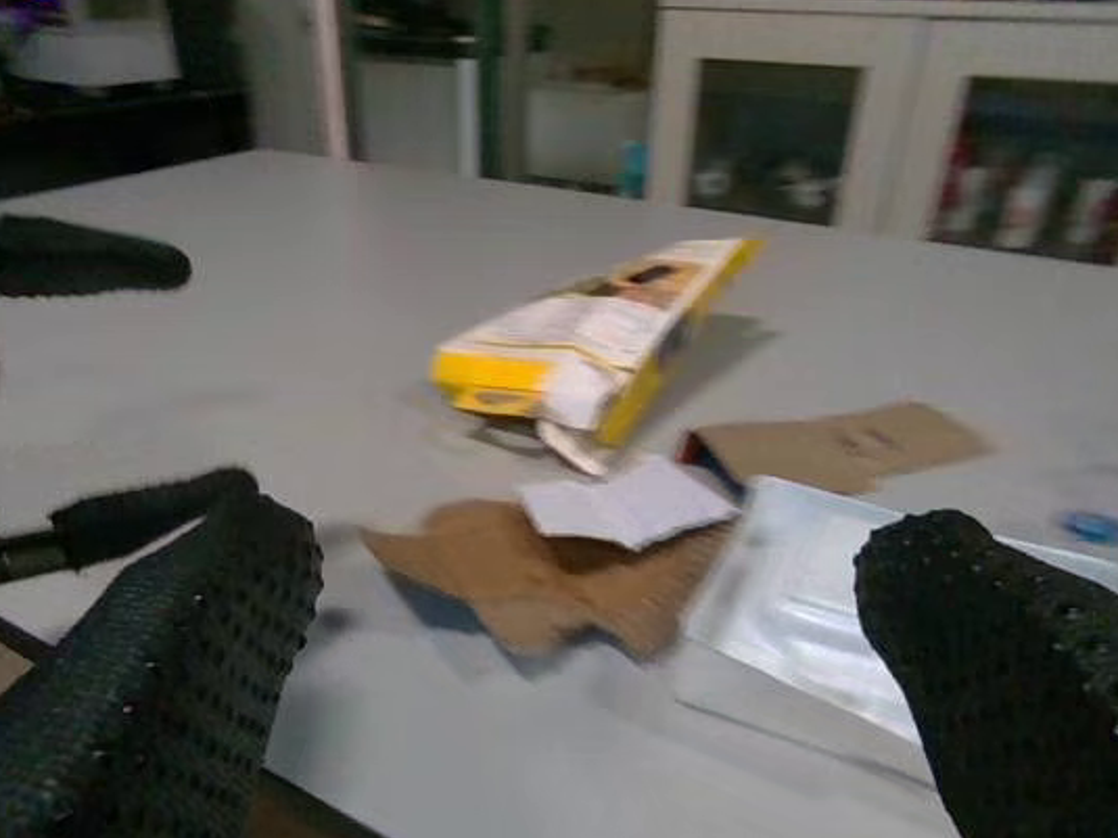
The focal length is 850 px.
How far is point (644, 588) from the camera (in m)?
0.300
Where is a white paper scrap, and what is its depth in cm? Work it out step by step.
Pixel: (632, 502)
Opposite edges: (535, 529), (714, 486)
Span in the image = sqrt((714 - 535)**2 + (529 - 486)**2) = 184 px
Physical span ~ 7.0 cm
Depth = focal length * physical span / span in the image = 850 * 7.0 / 184 = 32.3 cm
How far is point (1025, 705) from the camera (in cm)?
7.1
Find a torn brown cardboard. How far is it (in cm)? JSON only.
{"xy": [542, 567], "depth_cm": 30.4}
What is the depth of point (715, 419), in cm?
42.9
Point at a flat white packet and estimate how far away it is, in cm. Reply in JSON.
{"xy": [822, 632], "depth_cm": 25.0}
